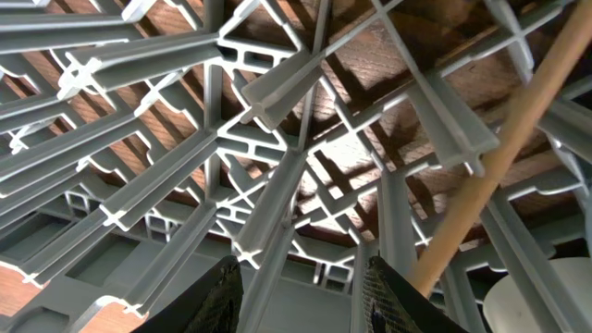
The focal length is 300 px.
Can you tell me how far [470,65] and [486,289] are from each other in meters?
0.134

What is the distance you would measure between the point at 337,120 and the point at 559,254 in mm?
143

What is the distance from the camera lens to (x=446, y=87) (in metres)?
0.110

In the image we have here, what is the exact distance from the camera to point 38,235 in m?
0.230

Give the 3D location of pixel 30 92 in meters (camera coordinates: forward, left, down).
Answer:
(0.209, 0.188, -0.052)

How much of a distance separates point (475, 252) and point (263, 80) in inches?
6.65

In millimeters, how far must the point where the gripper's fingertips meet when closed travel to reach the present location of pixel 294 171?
62

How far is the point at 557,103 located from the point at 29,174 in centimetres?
21.9

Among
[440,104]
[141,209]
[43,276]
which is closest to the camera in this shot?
[440,104]

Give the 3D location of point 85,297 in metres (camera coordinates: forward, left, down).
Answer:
(0.189, 0.135, 0.083)

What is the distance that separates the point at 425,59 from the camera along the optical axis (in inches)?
5.73

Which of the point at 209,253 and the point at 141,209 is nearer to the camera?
the point at 141,209

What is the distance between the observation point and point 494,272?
0.591ft

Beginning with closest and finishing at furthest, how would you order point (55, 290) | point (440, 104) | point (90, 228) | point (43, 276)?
1. point (440, 104)
2. point (43, 276)
3. point (90, 228)
4. point (55, 290)

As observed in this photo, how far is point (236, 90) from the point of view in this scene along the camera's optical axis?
155mm

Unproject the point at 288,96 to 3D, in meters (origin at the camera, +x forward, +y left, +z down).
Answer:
(0.092, 0.003, -0.022)

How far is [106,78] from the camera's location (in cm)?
8.7

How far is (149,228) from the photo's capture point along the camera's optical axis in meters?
0.223

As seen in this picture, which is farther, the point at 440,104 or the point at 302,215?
the point at 302,215

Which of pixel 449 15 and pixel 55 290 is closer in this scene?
pixel 449 15

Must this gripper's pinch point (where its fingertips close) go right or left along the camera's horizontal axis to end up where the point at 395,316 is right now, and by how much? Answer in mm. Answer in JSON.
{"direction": "right", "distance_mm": 22}

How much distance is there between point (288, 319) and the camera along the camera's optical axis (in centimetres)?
19.5

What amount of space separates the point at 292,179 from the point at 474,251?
0.410ft

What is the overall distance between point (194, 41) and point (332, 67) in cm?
6.9

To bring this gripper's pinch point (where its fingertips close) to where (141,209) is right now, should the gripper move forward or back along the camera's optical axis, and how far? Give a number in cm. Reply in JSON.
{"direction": "forward", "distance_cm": 2.3}

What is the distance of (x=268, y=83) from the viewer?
0.086 metres

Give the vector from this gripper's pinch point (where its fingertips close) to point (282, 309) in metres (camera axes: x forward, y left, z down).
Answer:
(0.105, 0.010, 0.061)
